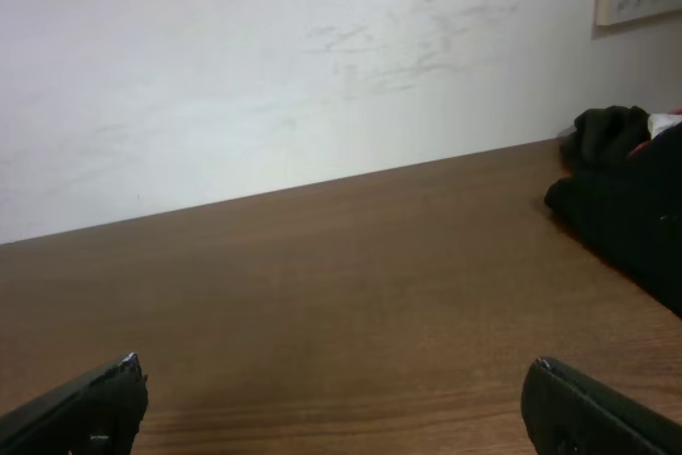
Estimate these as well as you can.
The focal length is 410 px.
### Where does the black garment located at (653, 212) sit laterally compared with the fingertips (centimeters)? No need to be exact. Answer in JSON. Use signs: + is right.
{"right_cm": 28}

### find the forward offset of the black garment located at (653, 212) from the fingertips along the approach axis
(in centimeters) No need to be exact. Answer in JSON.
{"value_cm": 26}

